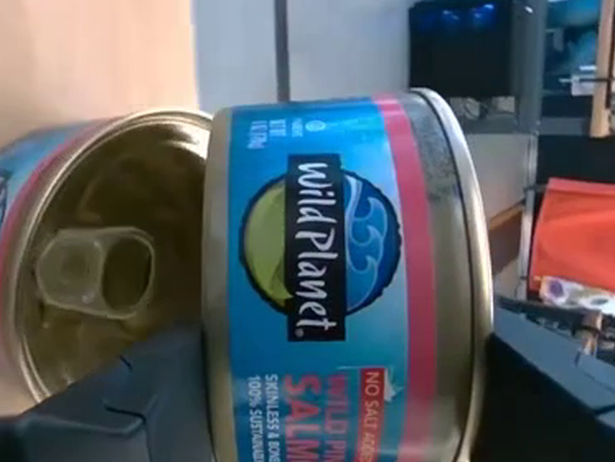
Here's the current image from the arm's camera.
Under 500 centimeters from the camera, pixel (596,32)? Answer in JSON.

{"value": true}

I need to know which is nearer the camera, pixel (406,459) or pixel (544,281). Answer in JSON.

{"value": "pixel (406,459)"}

Relative to the camera, is pixel (12,179) farther off than pixel (544,225)? Answer in JSON.

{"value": false}

distance camera pixel (119,228)
In centimetres, please. Answer in JSON.

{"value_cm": 12.0}

Find the depth of pixel (0,352). In centimetres, please. Answer in JSON.

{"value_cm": 11.5}

Based on this photo, what's the distance between pixel (0,352) and pixel (544,225) (centimetres)? Answer in JSON.

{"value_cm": 429.9}

